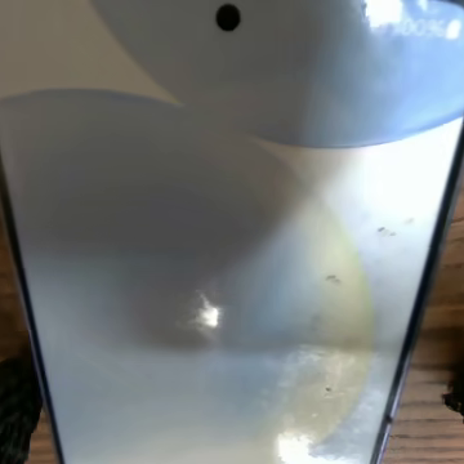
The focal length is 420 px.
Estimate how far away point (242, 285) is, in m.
0.079
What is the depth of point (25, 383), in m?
0.089
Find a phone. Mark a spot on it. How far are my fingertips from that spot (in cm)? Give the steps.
Where the fingertips would meet: pixel (234, 380), depth ≈ 9.5 cm
Phone: pixel (230, 137), depth ≈ 6.7 cm
Ahead = object depth − fingertip depth = 6.7 − 9.5 = -2.8 cm
Right of the fingertips ≈ 0.0 cm
Down from the fingertips ≈ -4.9 cm
Total distance = √(ahead² + right² + down²) = √((-2.8)² + 0.0² + (-4.9)²) = 5.6 cm
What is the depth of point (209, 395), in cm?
9.0
